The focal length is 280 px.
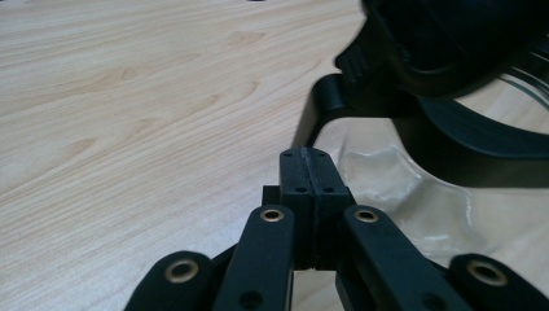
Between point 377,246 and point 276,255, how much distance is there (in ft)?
0.074

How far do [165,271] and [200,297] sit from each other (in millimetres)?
10

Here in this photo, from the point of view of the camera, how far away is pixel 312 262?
0.086 metres

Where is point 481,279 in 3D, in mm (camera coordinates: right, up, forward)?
(40, -24, 54)

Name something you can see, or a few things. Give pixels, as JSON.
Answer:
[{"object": "jar wall", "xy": [414, 188]}]

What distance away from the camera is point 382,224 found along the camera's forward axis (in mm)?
70

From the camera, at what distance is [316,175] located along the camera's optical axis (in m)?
0.094

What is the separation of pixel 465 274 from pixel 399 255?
12 mm

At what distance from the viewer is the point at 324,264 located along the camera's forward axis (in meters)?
0.085

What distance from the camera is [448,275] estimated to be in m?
0.057

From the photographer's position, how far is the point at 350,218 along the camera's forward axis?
73mm

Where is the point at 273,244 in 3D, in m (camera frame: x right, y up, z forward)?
(0.000, -0.020, 0.063)

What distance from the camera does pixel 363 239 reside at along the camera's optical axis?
6.5cm

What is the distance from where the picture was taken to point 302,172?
0.098 metres
